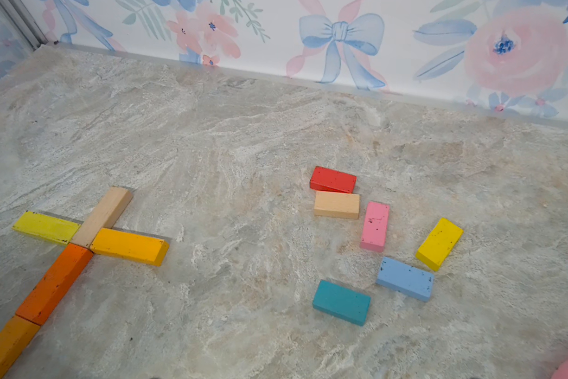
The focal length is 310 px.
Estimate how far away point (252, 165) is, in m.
0.47
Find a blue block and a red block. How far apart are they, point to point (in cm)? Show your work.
Blue block: pixel (338, 300), depth ~ 34.9 cm
Red block: pixel (328, 180), depth ~ 43.9 cm
Difference across the image ~ 13.6 cm
Depth difference = 43.9 - 34.9 = 9.0 cm
Straight-line distance = sqrt(difference across the image**2 + depth difference**2) = sqrt(13.6**2 + 9.0**2) = 16.3 cm
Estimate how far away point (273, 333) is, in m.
0.34
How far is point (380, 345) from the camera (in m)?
0.34
